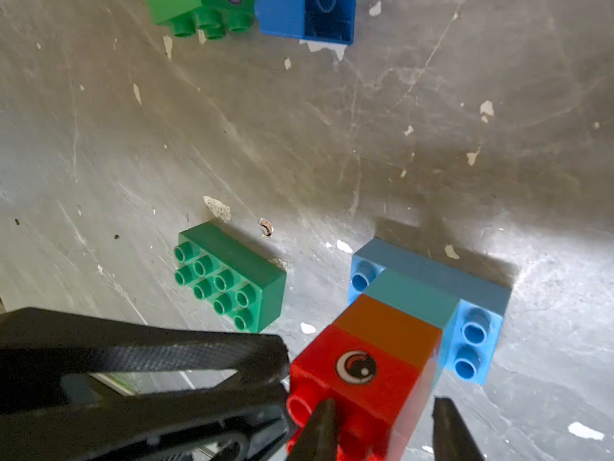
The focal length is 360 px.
Prompt: Which is closer to the camera if you compare the point at <515, 26> and the point at <27, 158>?
Response: point at <515, 26>

Prompt: Compare the point at <62, 289> with the point at <248, 119>: which one is closer to the camera?
Response: point at <248, 119>

Prompt: ok so the point at <387, 376> and the point at <322, 126>, which one is further away from the camera in this shot
Response: point at <322, 126>

Prompt: the depth at the point at <402, 414>, in centimeters?
Response: 9.2

Prompt: How much is the distance from the point at <515, 26> to the point at <387, 376>, in centimeters?
Response: 10.9

